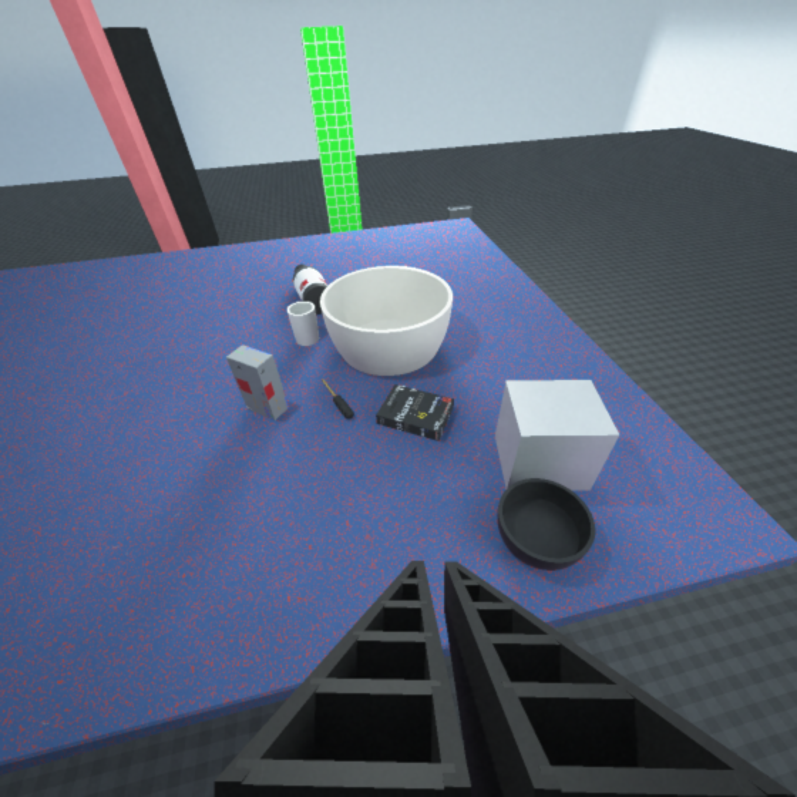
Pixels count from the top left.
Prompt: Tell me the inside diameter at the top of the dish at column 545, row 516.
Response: Approx. 80 mm.

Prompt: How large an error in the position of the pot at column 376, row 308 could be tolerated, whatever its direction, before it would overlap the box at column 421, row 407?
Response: Approx. 31 mm.

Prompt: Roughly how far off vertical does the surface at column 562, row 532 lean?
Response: Approx. 90°.

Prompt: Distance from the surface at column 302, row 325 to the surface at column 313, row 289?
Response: Approx. 97 mm.

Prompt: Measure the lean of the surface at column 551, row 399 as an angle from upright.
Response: Approx. 90°.

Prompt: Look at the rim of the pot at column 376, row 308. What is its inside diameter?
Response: Approx. 181 mm.

